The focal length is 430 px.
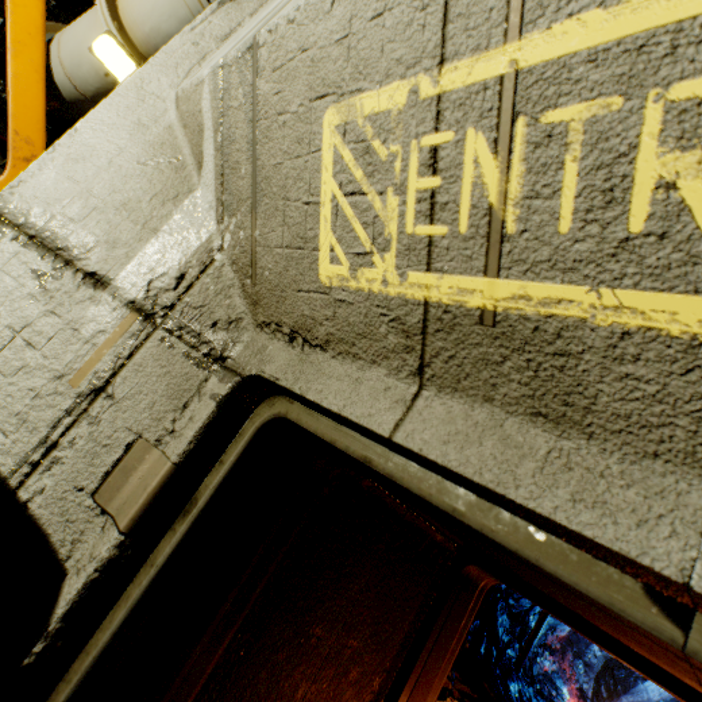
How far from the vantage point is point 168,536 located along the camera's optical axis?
1.13 m

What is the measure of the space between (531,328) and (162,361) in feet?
3.36

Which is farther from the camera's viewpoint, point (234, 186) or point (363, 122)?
point (234, 186)

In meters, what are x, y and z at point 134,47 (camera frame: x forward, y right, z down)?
(2.29, -1.22, -1.71)

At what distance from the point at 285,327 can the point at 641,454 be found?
82 centimetres

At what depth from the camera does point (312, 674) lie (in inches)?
64.6

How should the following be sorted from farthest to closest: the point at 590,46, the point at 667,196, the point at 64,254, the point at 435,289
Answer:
the point at 64,254 → the point at 435,289 → the point at 590,46 → the point at 667,196

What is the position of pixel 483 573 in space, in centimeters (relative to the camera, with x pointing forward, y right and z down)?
(220, 64, 107)

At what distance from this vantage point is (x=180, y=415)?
1.20 meters

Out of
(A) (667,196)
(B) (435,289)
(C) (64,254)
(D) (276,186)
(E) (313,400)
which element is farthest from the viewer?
(C) (64,254)

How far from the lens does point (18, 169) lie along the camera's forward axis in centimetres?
259

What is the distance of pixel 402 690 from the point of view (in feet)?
6.49

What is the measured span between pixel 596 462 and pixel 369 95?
2.44 feet

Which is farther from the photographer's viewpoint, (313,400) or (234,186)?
(234,186)

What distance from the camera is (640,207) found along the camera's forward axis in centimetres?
51

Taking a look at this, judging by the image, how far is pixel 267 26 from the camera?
3.43ft

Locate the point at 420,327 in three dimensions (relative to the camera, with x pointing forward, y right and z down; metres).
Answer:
(0.79, 0.13, -0.05)

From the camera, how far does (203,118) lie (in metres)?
1.39

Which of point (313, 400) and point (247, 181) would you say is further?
point (247, 181)

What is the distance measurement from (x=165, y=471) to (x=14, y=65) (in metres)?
2.90

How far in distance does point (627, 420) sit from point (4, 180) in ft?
11.1

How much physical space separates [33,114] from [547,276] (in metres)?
3.30

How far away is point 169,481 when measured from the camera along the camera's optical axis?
1.12 m
